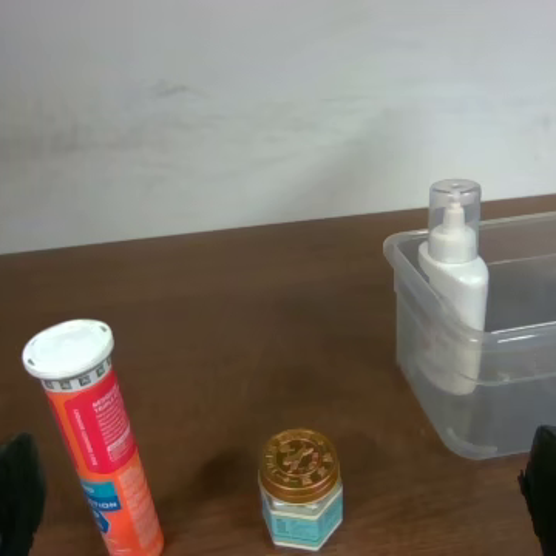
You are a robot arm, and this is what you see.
- Rejecting the object shown lower in the frame, which of the white cap at (68, 348) or the small gold-lidded jar at (298, 457) would be chosen?
Options: the small gold-lidded jar | the white cap
- the white cap
- From the camera's view, which side of the white cap at (68, 348) should you push, right or left, to slide it away from the small gold-lidded jar at (298, 457)?
Options: left | right
- right
- If the image were displayed upside down on a monitor, which of the small gold-lidded jar at (298, 457) or the white cap at (68, 348) would a viewer see further down the screen?
Options: the white cap | the small gold-lidded jar
- the white cap
- If the picture were mirrored horizontally, on which side of the white cap at (68, 348) would the small gold-lidded jar at (298, 457) show up, right or left?
Options: left | right
- left
